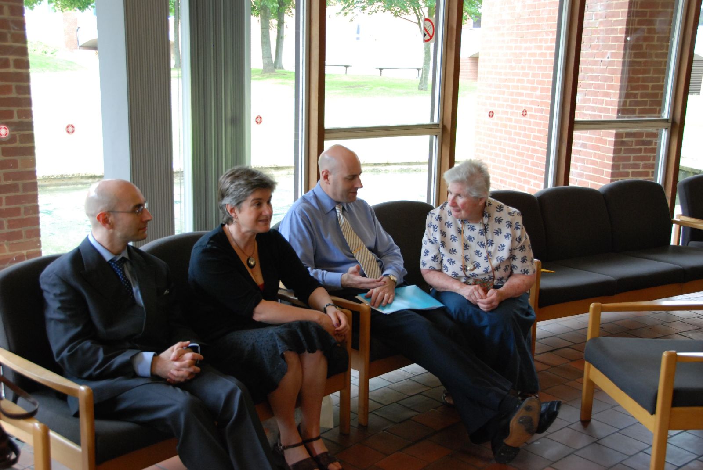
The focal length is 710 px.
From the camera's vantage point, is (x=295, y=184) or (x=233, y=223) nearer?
(x=233, y=223)

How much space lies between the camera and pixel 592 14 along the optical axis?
5992mm

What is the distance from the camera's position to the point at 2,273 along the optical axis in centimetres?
251

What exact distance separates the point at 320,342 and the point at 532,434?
3.27 ft

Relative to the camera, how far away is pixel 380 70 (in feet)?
15.9

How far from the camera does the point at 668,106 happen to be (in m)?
6.48

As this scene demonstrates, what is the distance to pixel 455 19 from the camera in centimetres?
498

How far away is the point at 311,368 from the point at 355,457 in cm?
49

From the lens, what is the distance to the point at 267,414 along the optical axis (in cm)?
282

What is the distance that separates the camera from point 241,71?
407 cm

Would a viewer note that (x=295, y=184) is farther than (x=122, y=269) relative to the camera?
Yes

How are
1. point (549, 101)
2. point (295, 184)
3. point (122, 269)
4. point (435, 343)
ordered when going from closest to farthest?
point (122, 269)
point (435, 343)
point (295, 184)
point (549, 101)

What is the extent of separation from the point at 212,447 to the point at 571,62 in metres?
4.50

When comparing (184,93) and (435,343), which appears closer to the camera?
(435,343)

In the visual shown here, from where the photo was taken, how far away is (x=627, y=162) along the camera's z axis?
6379mm

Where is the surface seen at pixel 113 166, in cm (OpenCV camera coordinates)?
(-122, -35, 362)

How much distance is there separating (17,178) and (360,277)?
1.69 m

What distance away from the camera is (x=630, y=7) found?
6.01 metres

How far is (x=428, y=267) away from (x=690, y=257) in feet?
7.65

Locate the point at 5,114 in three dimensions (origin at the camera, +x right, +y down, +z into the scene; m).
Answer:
(-1.58, -0.55, 3.25)

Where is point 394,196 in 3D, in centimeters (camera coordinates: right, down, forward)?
(32, -28, 522)

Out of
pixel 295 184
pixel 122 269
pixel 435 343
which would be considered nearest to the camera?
pixel 122 269

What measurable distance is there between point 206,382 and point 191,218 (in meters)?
1.67
